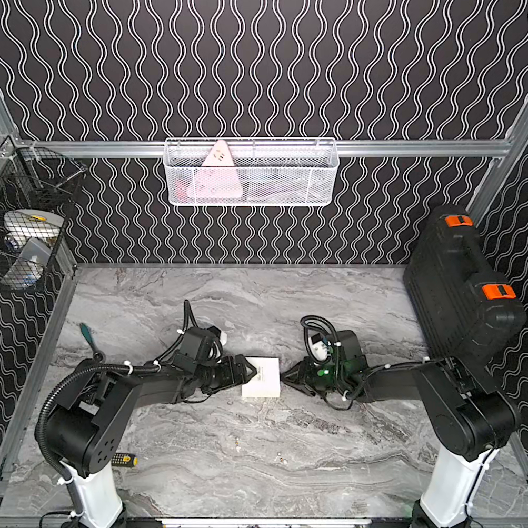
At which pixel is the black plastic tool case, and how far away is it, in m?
(447, 276), 0.927 m
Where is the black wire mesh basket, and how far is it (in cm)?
(15, 237), 84.0 cm
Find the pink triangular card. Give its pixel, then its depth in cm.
(219, 177), 87.9 cm
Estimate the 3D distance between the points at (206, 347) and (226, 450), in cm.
25.7
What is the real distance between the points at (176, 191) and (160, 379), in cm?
47.5
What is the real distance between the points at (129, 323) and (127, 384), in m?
0.598
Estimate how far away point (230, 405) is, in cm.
94.5
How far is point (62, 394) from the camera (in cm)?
51.7
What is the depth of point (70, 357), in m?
1.027
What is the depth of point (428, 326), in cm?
101.5
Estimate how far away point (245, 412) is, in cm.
93.0
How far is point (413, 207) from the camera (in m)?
1.101
